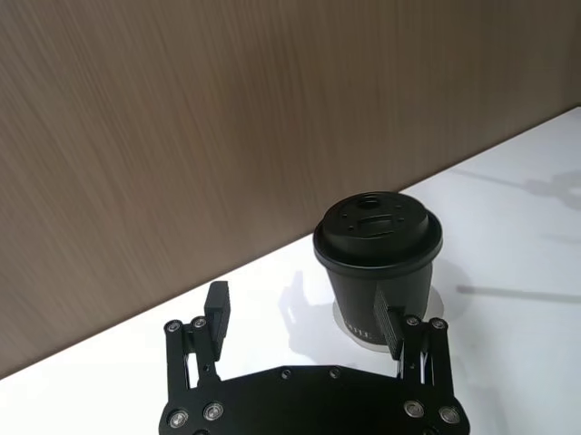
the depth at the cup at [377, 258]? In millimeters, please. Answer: The camera is separated from the cup at [377, 258] by 210 millimeters.
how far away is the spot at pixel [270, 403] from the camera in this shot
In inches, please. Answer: The camera sees the spot at pixel [270, 403] at a depth of 4.3 inches.
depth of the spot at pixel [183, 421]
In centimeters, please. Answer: The range from the camera to the spot at pixel [183, 421] is 10.4 centimeters.
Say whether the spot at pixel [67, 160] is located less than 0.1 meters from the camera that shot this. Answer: No
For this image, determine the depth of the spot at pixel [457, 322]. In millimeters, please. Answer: The range from the camera to the spot at pixel [457, 322] is 271 millimeters.
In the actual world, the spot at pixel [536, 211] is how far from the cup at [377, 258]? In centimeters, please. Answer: From the spot at pixel [536, 211] to the cup at [377, 258] it is 27.3 centimeters.
